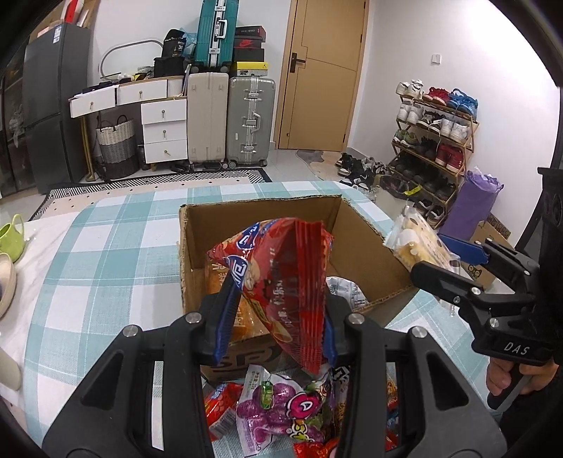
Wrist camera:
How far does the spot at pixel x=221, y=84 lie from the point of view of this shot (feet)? 5.2 ft.
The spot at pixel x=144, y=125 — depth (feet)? 5.1 ft.
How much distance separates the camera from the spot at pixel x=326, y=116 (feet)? 8.8 ft.
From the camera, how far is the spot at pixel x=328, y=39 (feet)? 6.6 ft.
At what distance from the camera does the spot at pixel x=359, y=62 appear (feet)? 7.5 ft.
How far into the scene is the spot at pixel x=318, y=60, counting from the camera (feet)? 7.1 ft.
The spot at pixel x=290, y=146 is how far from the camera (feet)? 9.2 ft.
